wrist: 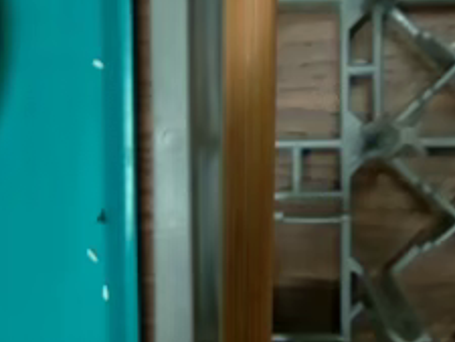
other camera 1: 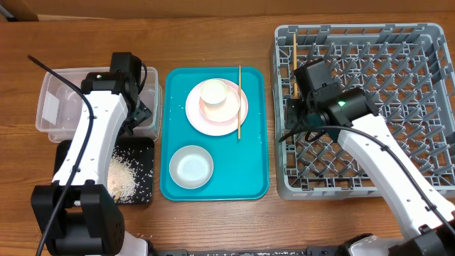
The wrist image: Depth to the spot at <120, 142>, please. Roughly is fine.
approximately 10in
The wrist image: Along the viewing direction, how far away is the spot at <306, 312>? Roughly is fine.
approximately 10in
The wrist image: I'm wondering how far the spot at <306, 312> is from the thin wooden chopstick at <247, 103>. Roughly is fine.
approximately 7in
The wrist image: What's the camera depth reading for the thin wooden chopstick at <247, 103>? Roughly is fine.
approximately 3in
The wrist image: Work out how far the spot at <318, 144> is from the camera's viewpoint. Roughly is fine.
approximately 9in
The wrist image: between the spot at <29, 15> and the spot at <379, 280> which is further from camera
the spot at <29, 15>
